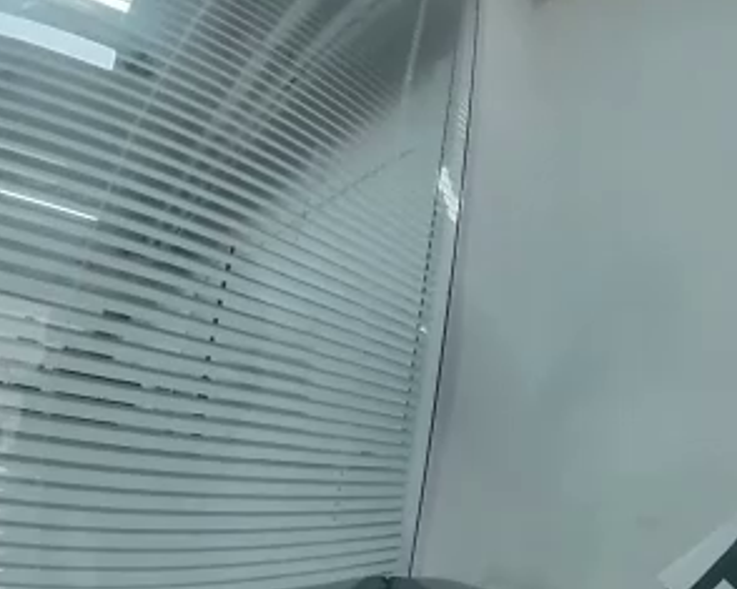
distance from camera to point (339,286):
588 millimeters
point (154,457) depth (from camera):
387 millimeters
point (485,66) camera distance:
944 millimeters
